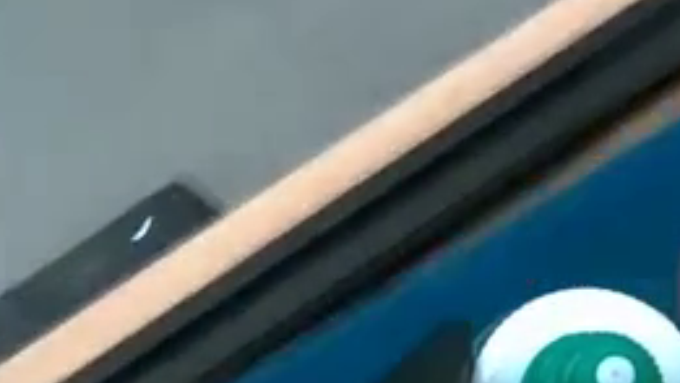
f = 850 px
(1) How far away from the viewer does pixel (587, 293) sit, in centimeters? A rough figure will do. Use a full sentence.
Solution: Pixel (587, 293) is at a depth of 9 centimeters.
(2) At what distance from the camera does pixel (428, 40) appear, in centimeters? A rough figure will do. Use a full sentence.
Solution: Seen from the camera, pixel (428, 40) lies at a depth of 127 centimeters.
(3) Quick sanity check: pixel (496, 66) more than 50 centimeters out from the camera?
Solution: No
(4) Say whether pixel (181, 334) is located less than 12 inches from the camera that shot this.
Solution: Yes
